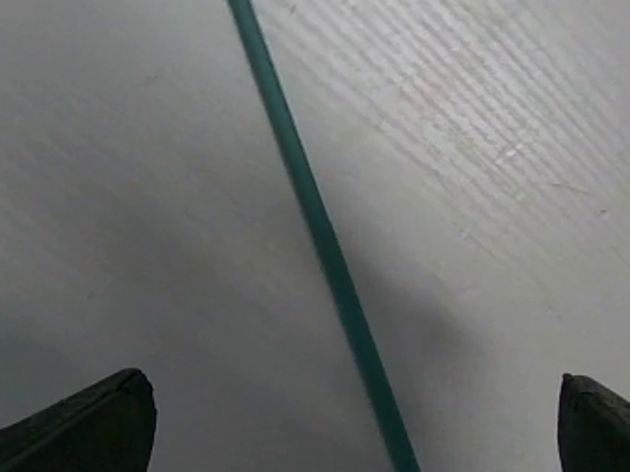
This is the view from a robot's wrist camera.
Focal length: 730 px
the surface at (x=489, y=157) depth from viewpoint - 7.2 inches
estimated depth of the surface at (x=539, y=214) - 7.4 inches
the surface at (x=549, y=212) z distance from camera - 7.4 inches
